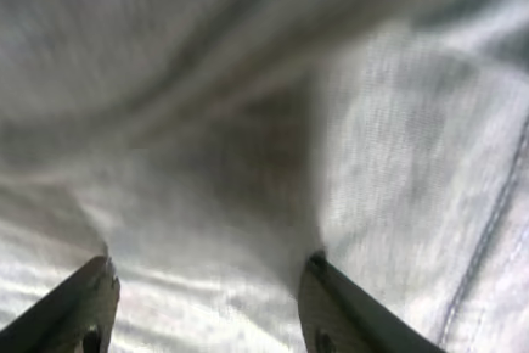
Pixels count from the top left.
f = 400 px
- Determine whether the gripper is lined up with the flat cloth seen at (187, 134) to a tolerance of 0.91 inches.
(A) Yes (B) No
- B
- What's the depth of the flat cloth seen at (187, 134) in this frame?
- 3 inches
